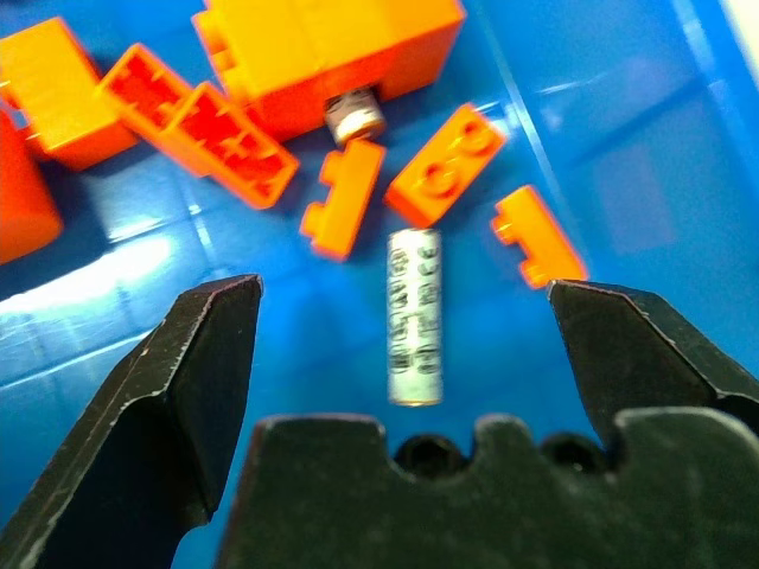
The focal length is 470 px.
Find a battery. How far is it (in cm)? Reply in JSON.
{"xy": [415, 317], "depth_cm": 12.7}
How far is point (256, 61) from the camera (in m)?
0.104
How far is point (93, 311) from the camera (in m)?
0.128
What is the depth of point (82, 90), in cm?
11.5
